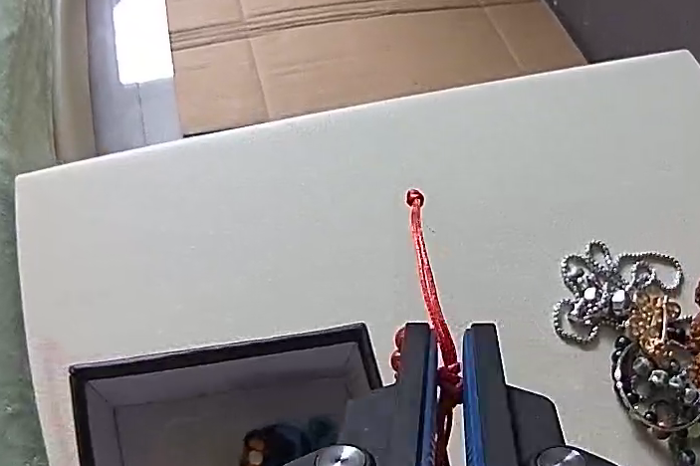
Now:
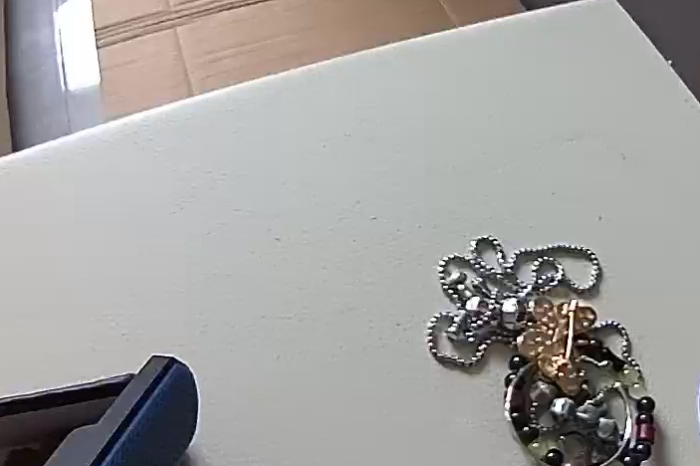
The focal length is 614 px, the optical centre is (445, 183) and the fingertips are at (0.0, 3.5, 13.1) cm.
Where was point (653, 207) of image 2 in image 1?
out of view
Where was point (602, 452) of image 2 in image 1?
[685, 416]
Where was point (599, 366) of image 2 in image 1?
[683, 349]
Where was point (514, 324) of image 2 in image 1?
[621, 311]
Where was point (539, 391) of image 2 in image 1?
[640, 365]
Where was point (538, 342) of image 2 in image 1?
[640, 325]
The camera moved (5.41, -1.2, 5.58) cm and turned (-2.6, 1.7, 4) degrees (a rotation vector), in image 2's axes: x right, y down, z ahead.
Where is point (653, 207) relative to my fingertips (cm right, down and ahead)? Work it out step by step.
In image 1: out of view, so can't triangulate
Estimated depth ≈ 29.0 cm
Right of the camera ≈ 10.3 cm
Down from the camera ≈ 1.2 cm
Offset = (right, down, depth) − fingertips = (10.3, 1.2, 29.0) − (0.0, 3.5, 13.1) = (10.3, -2.3, 15.9) cm
Between the fingers? no
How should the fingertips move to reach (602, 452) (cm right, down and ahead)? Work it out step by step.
In image 1: (685, 416)
Lens distortion: large, but it has little effect on this depth
Corrected for the turn = (685, 416) rotated by (2.6, -1.7, -4) degrees = (675, 366)
Disparity in y = 366 − 452 = -86 px
Pixels from centre = 366 − 183 = 183 px
Depth = (focal length × move down − pixels from centre × move ahead) ÷ disparity = (614 × (-1.2) − 183 × 5.58) ÷ (-86) = (-736.8 − 1021.14) ÷ (-86) = -1757.94 ÷ (-86) = 20.4 cm
Right of the camera ≈ 5.8 cm
Down from the camera ≈ 9.9 cm
Offset = (right, down, depth) − fingertips = (5.8, 9.9, 20.4) − (0.0, 3.5, 13.1) = (5.8, 6.4, 7.3) cm
Between the fingers? no
